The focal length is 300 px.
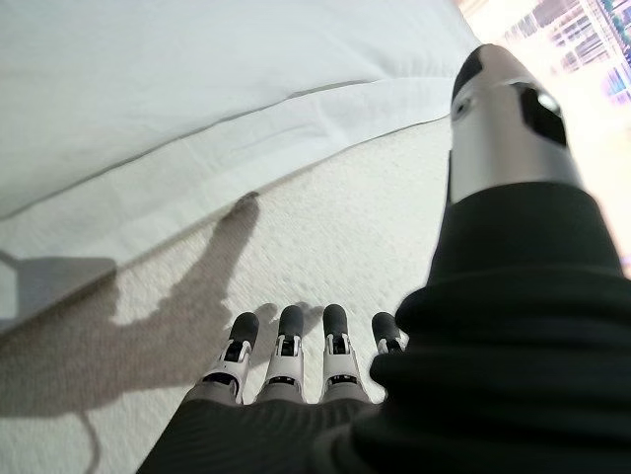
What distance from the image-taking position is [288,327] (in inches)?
5.18

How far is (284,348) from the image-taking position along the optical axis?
12.6 cm

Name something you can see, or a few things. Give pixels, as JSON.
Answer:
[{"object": "bed", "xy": [325, 238]}]
